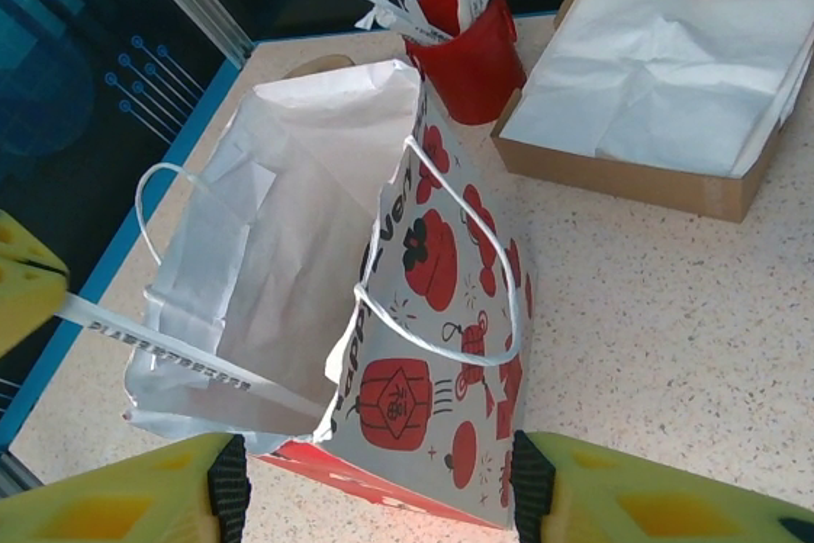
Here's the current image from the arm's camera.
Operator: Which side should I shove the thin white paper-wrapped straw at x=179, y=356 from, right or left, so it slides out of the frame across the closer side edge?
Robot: right
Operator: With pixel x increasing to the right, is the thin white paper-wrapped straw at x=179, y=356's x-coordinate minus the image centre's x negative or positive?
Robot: negative
